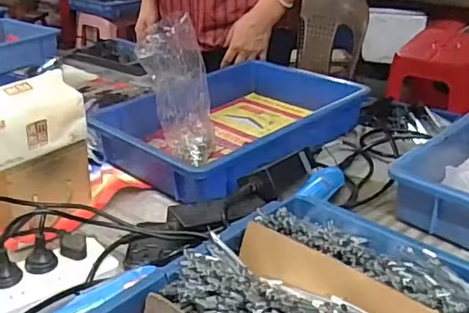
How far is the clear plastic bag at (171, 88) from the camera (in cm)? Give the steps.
Endpoints: (158, 21), (201, 165)
True size ~ 24.4 cm
Size in pixels = sqrt((201 - 158)**2 + (165 - 21)**2) = 150 px
Focal length ~ 550 px
Depth = focal length * true size / size in pixels = 550 * 24.4 / 150 = 89.5 cm
